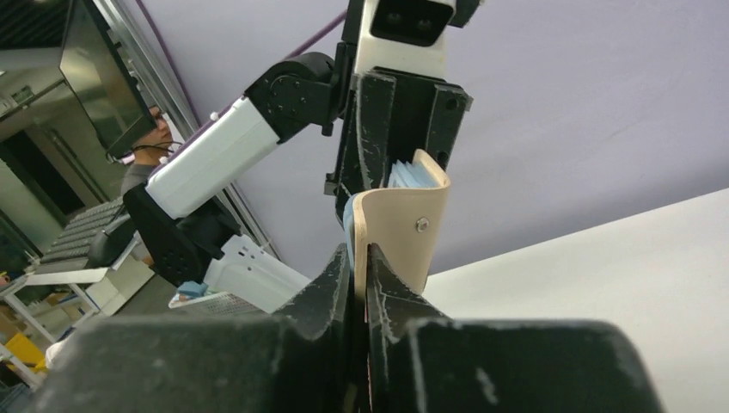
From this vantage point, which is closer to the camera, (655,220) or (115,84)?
(115,84)

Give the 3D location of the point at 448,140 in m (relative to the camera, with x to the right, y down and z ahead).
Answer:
(0.052, -0.041, 0.228)

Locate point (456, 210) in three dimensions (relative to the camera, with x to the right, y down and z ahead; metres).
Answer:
(0.186, 0.005, 0.735)

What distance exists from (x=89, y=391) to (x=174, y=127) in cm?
78.1

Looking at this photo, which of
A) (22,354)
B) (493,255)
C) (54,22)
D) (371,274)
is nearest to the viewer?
(371,274)

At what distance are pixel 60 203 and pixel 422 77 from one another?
5327 millimetres

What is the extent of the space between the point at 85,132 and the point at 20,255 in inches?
57.97

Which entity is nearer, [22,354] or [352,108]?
[352,108]

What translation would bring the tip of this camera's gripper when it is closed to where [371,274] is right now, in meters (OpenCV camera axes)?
(0.004, 0.003, -0.042)

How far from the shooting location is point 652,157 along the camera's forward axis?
2.085 feet

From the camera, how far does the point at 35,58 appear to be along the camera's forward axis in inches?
149.18

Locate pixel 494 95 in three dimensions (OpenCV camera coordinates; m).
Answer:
(0.225, -0.192, 0.629)

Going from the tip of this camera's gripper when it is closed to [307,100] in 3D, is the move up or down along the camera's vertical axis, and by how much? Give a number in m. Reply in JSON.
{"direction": "up", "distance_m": 0.107}

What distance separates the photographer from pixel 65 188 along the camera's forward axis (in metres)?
4.250

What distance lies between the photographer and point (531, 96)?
0.622 metres

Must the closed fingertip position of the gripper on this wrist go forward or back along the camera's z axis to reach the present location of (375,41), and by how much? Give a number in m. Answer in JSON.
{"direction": "forward", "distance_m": 0.075}

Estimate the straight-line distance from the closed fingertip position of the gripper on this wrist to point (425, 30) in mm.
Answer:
142

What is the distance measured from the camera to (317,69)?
0.313 metres

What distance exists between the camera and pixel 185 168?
0.385 metres

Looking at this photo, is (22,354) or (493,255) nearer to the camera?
(493,255)

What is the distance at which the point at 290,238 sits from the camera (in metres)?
0.824

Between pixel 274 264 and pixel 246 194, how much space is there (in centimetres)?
36.0

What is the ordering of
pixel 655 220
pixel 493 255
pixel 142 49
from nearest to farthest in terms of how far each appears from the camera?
pixel 655 220
pixel 142 49
pixel 493 255

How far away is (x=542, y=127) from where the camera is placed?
64.1 cm

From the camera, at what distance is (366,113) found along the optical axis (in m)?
0.216

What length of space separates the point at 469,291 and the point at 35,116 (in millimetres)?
5220

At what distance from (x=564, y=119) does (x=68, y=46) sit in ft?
2.812
